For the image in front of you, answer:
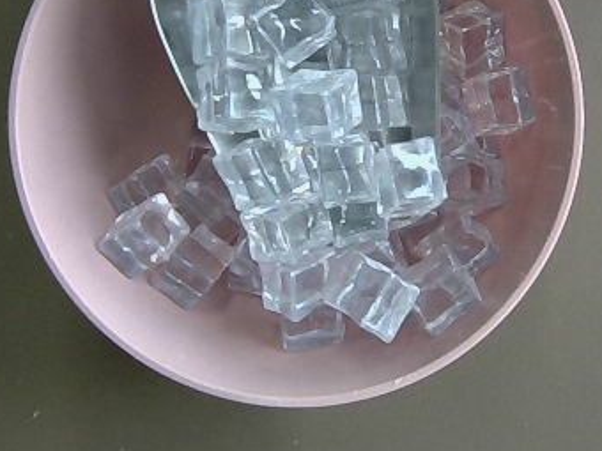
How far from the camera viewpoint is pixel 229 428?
0.39m

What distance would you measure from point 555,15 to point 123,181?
18.2 centimetres

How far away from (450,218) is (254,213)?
80mm

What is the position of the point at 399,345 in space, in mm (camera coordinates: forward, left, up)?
(303, -36, -44)

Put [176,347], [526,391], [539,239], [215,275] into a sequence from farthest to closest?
1. [526,391]
2. [215,275]
3. [176,347]
4. [539,239]

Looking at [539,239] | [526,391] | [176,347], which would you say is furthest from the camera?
[526,391]

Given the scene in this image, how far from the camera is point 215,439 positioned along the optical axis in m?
0.39

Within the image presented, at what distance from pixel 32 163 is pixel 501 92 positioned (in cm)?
17.6

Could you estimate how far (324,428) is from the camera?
1.265 feet

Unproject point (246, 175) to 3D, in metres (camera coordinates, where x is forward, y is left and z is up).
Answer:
(0.291, 0.019, 0.018)

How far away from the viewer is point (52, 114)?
31.0cm

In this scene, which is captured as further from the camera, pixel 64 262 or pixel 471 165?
pixel 471 165

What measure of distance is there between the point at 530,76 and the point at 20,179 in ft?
0.62

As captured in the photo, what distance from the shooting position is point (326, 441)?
1.266 ft

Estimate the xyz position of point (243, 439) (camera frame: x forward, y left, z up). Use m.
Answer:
(0.391, 0.025, -0.098)

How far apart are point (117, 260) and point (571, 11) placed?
22.4 centimetres

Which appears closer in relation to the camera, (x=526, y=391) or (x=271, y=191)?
(x=271, y=191)

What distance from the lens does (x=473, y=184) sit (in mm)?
325

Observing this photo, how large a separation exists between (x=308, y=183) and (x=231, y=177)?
0.03 metres

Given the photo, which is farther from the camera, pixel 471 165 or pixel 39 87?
pixel 471 165

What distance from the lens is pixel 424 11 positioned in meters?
0.28

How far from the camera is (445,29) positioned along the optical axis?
318 millimetres

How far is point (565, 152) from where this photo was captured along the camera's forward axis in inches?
10.90
